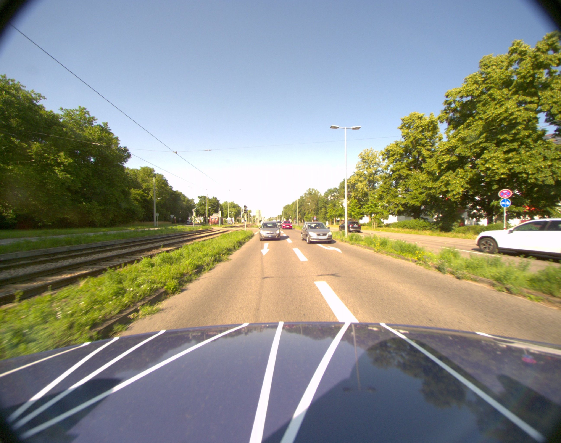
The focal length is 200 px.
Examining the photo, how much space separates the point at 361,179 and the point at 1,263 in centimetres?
4498

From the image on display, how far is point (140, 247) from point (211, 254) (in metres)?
6.72

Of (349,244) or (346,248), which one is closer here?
(346,248)

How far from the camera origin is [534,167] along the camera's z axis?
15285 millimetres

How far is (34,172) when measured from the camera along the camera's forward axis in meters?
23.9

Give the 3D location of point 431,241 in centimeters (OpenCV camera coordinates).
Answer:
(1203, 142, 1583)

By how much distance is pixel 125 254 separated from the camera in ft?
31.9

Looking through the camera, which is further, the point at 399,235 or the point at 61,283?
the point at 399,235

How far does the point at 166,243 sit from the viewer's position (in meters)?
13.8

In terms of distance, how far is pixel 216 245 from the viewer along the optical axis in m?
11.1

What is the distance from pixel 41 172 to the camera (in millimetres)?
26960

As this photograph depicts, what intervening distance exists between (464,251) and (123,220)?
186 ft

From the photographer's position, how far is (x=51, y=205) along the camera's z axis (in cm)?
2591

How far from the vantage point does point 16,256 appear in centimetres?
787

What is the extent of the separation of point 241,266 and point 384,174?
34.9 m

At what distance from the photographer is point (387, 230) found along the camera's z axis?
27.0m

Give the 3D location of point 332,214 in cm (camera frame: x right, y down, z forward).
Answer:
(1431, -274, 5570)

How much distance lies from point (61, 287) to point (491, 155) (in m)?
25.2

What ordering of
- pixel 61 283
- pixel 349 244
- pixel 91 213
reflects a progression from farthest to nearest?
pixel 91 213
pixel 349 244
pixel 61 283

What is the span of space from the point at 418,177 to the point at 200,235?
30828 mm

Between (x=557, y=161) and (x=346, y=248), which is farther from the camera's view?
(x=557, y=161)

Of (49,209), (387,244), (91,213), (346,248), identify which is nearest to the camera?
(387,244)

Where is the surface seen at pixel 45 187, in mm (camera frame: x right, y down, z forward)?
(-32246, -4982, 26896)
